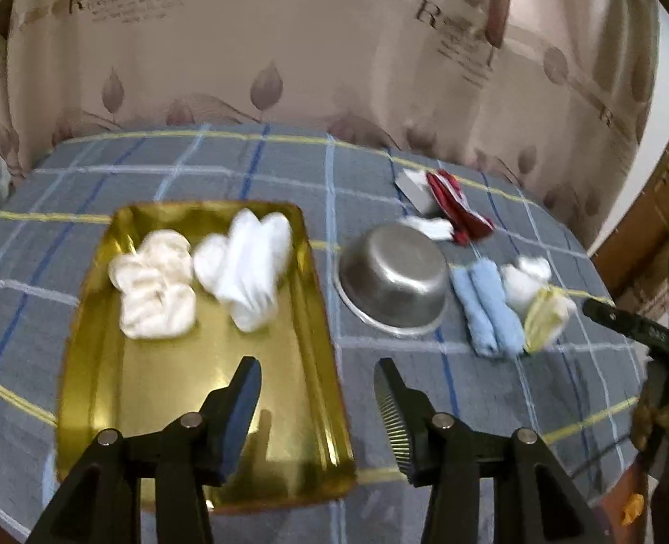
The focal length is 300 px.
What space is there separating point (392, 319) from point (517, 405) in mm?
160

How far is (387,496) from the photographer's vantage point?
0.157 metres

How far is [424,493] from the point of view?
161 millimetres

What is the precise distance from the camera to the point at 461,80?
0.382 m

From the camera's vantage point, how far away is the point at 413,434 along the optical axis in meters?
0.071

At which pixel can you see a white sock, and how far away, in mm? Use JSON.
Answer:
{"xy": [250, 270], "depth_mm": 196}

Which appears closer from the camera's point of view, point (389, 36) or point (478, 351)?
point (478, 351)

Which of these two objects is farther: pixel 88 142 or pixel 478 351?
pixel 88 142

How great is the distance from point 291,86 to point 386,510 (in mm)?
533

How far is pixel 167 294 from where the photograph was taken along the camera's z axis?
0.193m

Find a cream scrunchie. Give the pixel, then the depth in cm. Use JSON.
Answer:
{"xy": [154, 284], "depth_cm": 18.9}

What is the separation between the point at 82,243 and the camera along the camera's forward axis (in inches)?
8.92

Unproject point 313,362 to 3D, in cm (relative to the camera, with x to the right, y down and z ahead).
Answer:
(-1.4, 6.4, 20.1)

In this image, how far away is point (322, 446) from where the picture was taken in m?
0.172

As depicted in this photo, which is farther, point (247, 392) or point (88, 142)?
point (88, 142)

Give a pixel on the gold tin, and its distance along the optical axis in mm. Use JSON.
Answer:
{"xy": [140, 385], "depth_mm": 166}

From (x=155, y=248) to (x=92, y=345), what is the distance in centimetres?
9.5

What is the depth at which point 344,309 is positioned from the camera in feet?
0.850

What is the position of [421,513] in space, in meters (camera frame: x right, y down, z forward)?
(0.066, 0.170, 0.151)

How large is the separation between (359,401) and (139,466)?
0.562 feet
